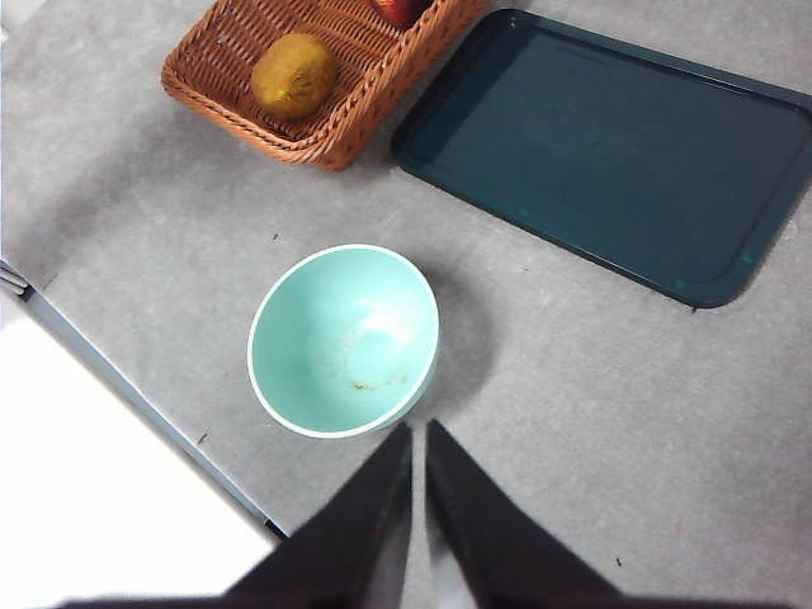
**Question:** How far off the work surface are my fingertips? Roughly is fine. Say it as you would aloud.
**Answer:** Two hundred twenty-nine millimetres.

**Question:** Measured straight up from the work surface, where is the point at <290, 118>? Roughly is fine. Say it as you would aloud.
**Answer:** Fifteen millimetres.

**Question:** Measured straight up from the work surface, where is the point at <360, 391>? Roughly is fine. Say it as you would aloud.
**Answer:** Zero millimetres.

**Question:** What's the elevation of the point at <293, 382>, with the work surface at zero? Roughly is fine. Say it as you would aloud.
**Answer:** Twenty-seven millimetres.

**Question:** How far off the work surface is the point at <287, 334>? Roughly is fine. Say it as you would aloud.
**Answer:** Thirty-four millimetres.

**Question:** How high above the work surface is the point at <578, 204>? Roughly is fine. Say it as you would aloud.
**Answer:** Zero millimetres.

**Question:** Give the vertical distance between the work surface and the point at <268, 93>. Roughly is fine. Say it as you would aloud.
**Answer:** Forty-one millimetres.

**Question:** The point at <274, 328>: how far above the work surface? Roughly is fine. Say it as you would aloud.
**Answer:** Forty-five millimetres.

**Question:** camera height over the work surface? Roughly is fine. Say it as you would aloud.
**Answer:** Three hundred fifty millimetres.

